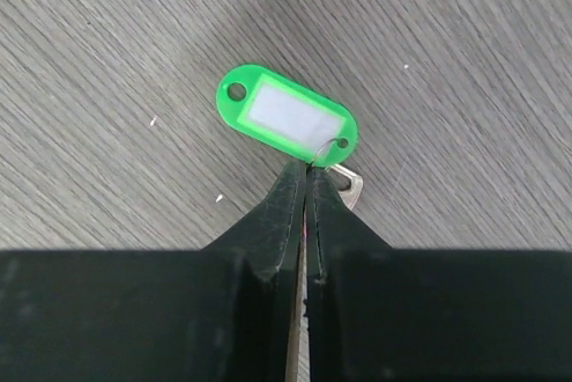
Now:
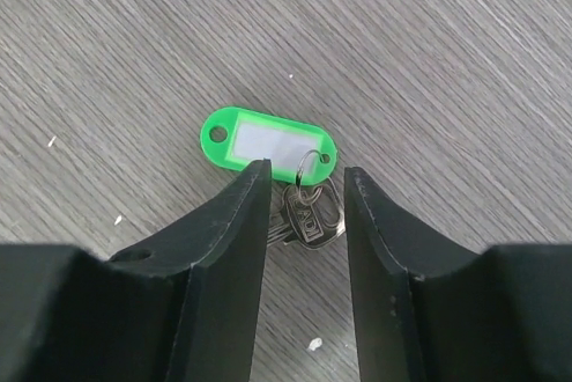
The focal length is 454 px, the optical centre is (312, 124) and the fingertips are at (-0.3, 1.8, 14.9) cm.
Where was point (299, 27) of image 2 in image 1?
[425, 8]
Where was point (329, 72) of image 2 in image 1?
[449, 64]
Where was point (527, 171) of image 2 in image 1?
out of view
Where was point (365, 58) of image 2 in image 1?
[493, 50]
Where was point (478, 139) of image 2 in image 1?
out of view
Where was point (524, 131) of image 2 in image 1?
out of view
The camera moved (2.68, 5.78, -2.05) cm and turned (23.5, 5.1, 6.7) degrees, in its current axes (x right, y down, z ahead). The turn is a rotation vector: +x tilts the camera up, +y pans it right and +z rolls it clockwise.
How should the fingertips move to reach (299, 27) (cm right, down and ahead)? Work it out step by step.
In image 1: (425, 8)
Lens distortion: small
Without the rotation = (425, 8) rotated by (-23.5, -5.1, -6.7) degrees = (377, 188)
Shift in y = 188 - 27 = 161 px
Pixels from centre = 188 - 124 = 64 px
Depth = (focal length * move down - pixels from centre * move ahead) / shift = (454 * 5.78 - 64 * (-2.05)) / 161 = (2624.12 - (-131.2)) / 161 = 2755.32 / 161 = 17.1 cm
Right of the camera = (x - centre x) * depth / focal length = (299 - 312) * 17.1 / 454 = -0.5 cm
Down from the camera = (y - centre y) * depth / focal length = (27 - 124) * 17.1 / 454 = -3.7 cm
From the fingertips = (right, down, depth) - fingertips = (-0.5, -3.7, 17.1) - (-0.3, 1.8, 14.9) = (-0.2, -5.5, 2.2) cm
Would the fingertips close on that exact spot? no
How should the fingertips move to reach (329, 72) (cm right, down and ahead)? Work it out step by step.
In image 1: (449, 64)
Lens distortion: small
Without the rotation = (449, 64) rotated by (-23.5, -5.1, -6.7) degrees = (411, 239)
Shift in y = 239 - 72 = 167 px
Pixels from centre = 239 - 124 = 115 px
Depth = (focal length * move down - pixels from centre * move ahead) / shift = (454 * 5.78 - 115 * (-2.05)) / 167 = (2624.12 - (-235.75)) / 167 = 2859.87 / 167 = 17.1 cm
Right of the camera = (x - centre x) * depth / focal length = (329 - 312) * 17.1 / 454 = 0.6 cm
Down from the camera = (y - centre y) * depth / focal length = (72 - 124) * 17.1 / 454 = -2.0 cm
From the fingertips = (right, down, depth) - fingertips = (0.6, -2.0, 17.1) - (-0.3, 1.8, 14.9) = (0.9, -3.8, 2.2) cm
Would the fingertips close on that exact spot? no
